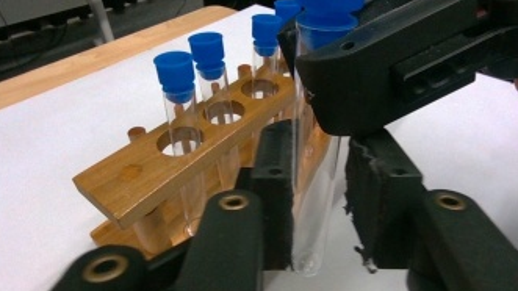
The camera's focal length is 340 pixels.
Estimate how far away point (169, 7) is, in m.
2.211
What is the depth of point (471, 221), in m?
0.065
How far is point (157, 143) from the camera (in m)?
0.164
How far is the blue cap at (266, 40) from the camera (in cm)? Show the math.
Physical size ≈ 2.1 cm
Opposite edges: (266, 14), (266, 55)
Apparent size = 55 − 14 = 41 px
Depth = focal length × physical size ÷ apparent size = 340 × 2.1 ÷ 41 = 17.4 cm
